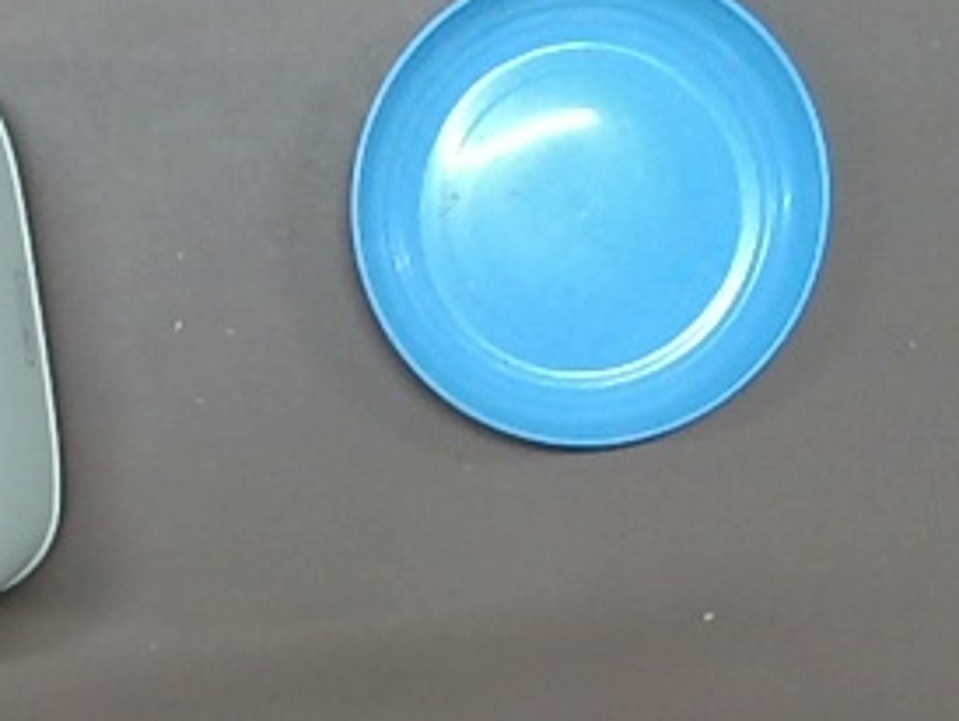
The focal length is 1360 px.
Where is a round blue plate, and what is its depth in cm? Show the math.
Location: (593, 176)
Opposite edges: (351, 203), (827, 203)
Size in pixels = 827 − 351 = 476 px
True size ≈ 19.8 cm
Distance = focal length × true size ÷ size in pixels = 1360 × 19.8 ÷ 476 = 56.6 cm
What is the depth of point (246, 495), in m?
0.604
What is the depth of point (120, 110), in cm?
57.6
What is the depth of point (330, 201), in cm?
58.3
